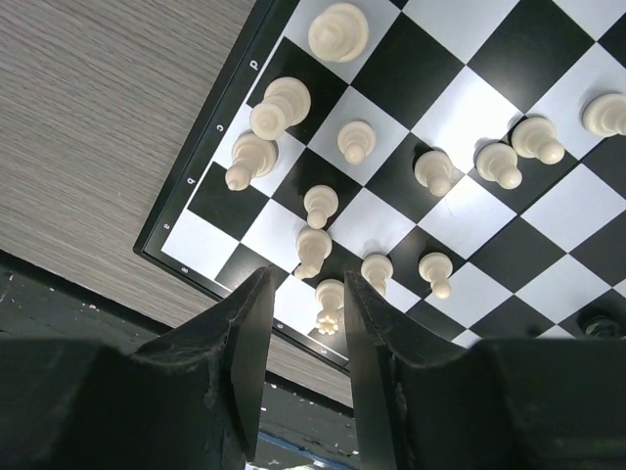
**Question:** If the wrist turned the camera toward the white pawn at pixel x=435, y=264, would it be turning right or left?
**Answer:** right

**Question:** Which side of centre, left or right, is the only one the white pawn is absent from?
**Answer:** left

